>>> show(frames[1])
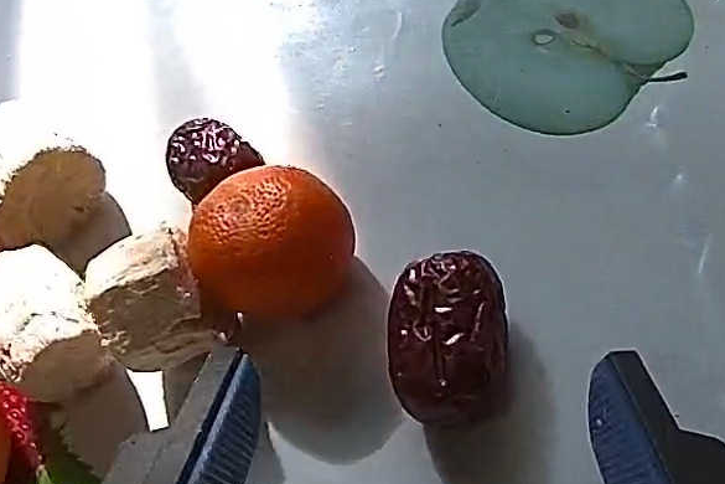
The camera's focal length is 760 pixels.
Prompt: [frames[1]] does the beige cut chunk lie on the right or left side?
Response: Left.

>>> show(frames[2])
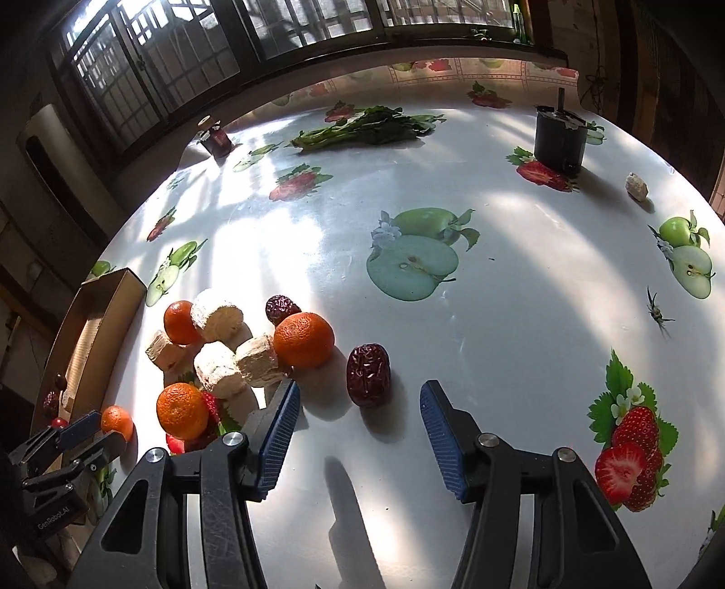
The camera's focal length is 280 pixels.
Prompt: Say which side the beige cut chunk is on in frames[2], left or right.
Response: Left.

